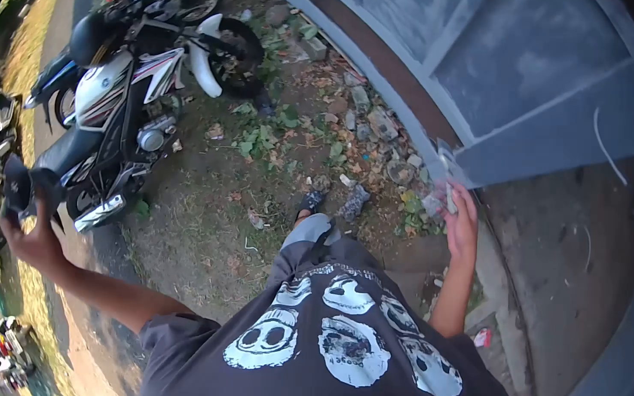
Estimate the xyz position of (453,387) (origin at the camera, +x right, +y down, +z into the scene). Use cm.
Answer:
(15.4, 20.0, 20.2)

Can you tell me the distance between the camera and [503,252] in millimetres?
1421

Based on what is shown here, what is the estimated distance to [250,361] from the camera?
0.691 ft

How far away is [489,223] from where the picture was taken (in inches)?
56.21

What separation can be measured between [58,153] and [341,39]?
5.506 feet

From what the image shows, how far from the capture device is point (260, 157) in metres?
1.576

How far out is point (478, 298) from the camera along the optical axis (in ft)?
4.723

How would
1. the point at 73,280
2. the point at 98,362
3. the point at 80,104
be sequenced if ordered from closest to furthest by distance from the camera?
the point at 73,280 < the point at 80,104 < the point at 98,362

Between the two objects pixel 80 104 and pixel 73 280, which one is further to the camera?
pixel 80 104

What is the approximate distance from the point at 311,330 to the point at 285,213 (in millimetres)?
1292

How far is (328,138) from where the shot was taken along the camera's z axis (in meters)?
1.532

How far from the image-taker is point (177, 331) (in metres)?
0.271

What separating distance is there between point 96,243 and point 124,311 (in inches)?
72.40

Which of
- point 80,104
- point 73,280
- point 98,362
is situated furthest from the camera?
point 98,362

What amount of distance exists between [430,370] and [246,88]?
5.601 feet

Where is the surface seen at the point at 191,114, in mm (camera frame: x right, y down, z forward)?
(-834, -580, 1583)

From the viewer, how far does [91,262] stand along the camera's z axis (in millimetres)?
1462

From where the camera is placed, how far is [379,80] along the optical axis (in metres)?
1.326

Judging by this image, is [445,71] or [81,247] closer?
[445,71]

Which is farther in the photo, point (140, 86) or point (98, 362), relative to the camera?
point (98, 362)

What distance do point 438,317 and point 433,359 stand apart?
21.9 centimetres

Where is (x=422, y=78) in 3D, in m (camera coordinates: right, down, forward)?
(0.445, -0.505, 0.963)

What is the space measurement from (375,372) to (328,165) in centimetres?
135.9
